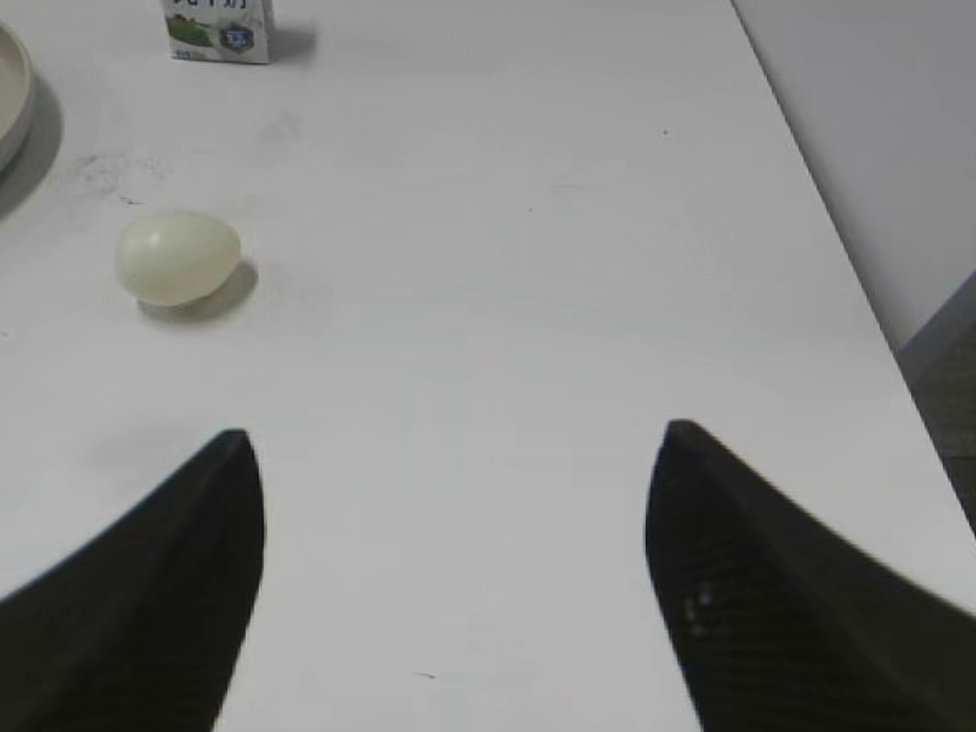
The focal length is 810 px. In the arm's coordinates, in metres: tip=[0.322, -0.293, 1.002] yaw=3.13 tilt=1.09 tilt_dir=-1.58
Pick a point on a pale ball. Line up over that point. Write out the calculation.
Pale ball: at (178, 258)
Where the gripper would land: below the image
Error right in the image: about -0.131 m
Error up in the image: about 0.209 m
Image right, in the arm's axes = (cos(yaw), sin(yaw)) = (cos(3.13), sin(3.13)) = (-1.000, 0.012)
Image up, in the arm's axes = (-sin(yaw), cos(yaw)) = (-0.012, -1.000)
Move = error right * image right + error up * image up = -0.131 * (-1.000, 0.012) + 0.209 * (-0.012, -1.000) = (0.128, -0.211) m
Target = tip + move = (0.322, -0.293) + (0.128, -0.211) = (0.450, -0.504) m
Distance to move = sqrt(0.128^2 + (-0.211)^2) = 0.247 m
Lined up already (within 0.02 m)? 0.247 >= 0.02, so no
